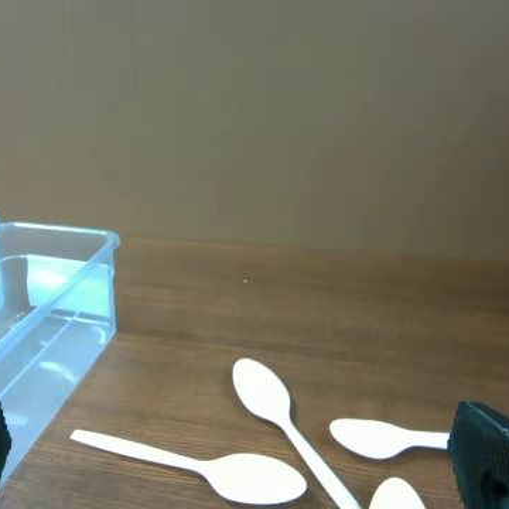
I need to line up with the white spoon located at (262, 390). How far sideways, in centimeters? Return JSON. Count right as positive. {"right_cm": 2.6}
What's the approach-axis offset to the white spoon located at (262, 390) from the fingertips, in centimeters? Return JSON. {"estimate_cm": 21.5}
